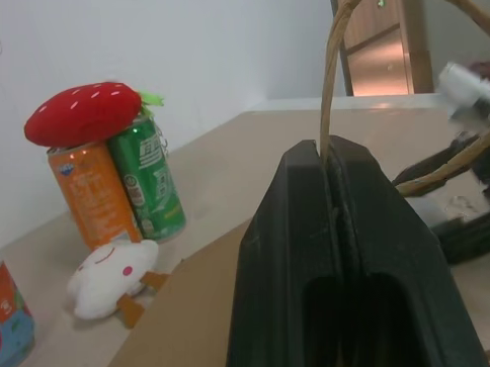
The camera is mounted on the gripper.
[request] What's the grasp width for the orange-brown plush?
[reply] Just about 2.3 inches.
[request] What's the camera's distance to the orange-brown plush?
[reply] The depth is 15.3 inches.
